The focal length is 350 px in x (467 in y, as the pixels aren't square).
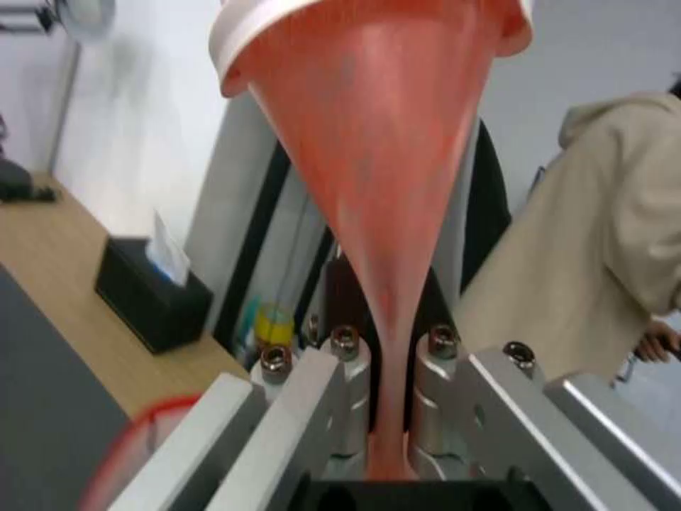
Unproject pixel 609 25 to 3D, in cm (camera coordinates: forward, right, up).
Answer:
(225.2, 174.8, 113.7)

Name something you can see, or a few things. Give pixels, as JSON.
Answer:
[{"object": "cup", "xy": [368, 142]}]

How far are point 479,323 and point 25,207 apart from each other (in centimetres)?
113.2

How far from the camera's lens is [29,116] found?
100.9 cm

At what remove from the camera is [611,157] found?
0.767m

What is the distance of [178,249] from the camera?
2.270 feet

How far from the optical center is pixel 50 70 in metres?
0.978

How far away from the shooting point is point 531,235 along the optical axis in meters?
0.842

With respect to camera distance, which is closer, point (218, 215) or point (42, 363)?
point (42, 363)

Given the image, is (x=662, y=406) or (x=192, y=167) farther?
(x=662, y=406)

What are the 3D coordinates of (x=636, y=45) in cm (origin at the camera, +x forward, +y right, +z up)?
(220.2, 187.8, 101.1)

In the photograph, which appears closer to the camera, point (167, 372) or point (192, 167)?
point (167, 372)

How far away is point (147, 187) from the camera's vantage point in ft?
2.946

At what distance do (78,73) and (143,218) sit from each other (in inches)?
16.13

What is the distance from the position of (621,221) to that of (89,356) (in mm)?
1036

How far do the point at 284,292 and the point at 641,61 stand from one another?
8.244 ft

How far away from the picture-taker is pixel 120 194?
36.75 inches

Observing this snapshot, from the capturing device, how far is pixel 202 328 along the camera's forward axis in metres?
0.777
